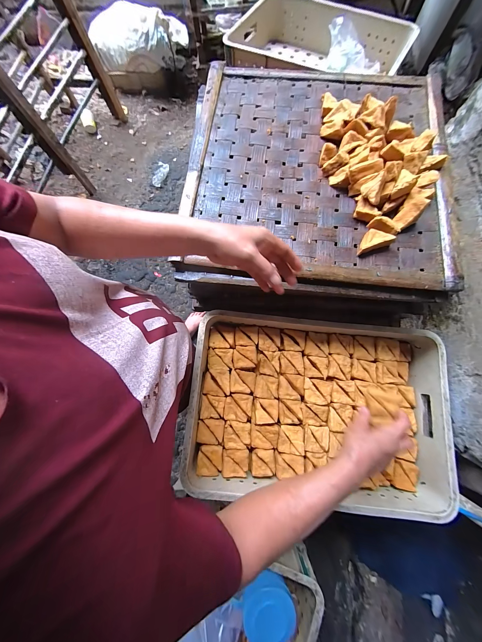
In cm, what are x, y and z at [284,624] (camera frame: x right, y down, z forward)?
(8.4, 58.9, 43.8)

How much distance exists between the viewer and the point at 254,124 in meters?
0.564

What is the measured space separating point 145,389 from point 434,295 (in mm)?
557

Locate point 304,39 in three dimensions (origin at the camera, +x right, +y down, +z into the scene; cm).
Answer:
(26.5, -118.2, 94.6)

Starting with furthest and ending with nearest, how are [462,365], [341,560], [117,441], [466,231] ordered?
[341,560] → [466,231] → [462,365] → [117,441]

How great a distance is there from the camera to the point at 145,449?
0.729 feet

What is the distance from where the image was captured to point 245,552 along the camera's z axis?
0.983ft

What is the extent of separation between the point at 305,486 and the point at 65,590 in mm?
331

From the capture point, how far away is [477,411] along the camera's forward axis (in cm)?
50.1

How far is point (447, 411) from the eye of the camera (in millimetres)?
526

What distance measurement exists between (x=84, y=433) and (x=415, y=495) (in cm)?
74.0

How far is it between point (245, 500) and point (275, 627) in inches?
12.94

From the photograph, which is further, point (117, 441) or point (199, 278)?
point (199, 278)

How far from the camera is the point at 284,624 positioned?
438 millimetres

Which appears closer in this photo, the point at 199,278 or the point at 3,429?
the point at 3,429

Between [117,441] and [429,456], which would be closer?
[117,441]

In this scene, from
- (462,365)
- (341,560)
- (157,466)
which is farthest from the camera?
(341,560)

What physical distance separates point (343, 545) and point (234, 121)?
56.97 inches

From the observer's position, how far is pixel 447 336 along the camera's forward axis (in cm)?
58.3

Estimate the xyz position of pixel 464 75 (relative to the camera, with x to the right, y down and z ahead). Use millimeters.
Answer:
(1658, -1824, 1673)

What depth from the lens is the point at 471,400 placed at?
512 mm

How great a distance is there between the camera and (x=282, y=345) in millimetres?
620

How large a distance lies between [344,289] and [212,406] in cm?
40.9
